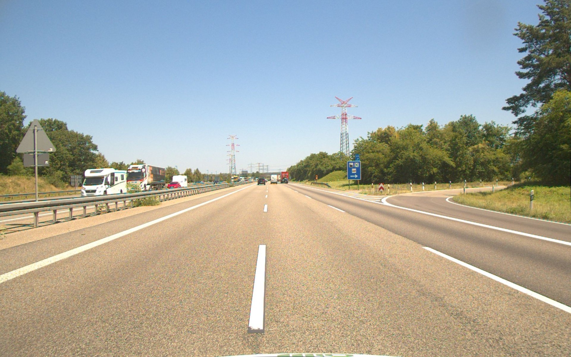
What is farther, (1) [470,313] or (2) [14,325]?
(1) [470,313]

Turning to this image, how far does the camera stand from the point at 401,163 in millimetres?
79026

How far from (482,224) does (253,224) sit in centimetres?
827

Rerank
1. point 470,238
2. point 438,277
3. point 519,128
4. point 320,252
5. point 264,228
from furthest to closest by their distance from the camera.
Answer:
point 519,128 → point 264,228 → point 470,238 → point 320,252 → point 438,277

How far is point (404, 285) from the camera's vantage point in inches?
274

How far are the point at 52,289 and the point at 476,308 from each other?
554cm

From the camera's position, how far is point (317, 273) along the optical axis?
7.77m

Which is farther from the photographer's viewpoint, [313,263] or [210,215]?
[210,215]

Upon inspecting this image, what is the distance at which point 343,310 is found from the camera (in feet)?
18.5

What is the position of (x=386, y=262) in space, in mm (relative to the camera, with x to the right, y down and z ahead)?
(1796, 1545, 8970)

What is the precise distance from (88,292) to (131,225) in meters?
9.12

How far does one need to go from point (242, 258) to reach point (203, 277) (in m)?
1.81

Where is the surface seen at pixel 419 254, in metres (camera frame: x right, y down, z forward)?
(2.66, 1.55, 9.89)

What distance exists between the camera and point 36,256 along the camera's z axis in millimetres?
9328

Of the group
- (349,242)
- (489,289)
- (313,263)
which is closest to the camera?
(489,289)

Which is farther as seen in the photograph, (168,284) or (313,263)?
(313,263)

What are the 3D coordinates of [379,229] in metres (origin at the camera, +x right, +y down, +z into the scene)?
(2.78, 1.58, 14.90)

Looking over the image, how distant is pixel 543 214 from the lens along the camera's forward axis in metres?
20.8

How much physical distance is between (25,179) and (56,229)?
71.1 metres

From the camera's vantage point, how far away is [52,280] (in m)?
7.06

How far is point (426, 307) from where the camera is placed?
19.1ft

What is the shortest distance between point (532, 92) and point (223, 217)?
3786 cm

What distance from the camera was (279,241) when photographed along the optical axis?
11889 millimetres
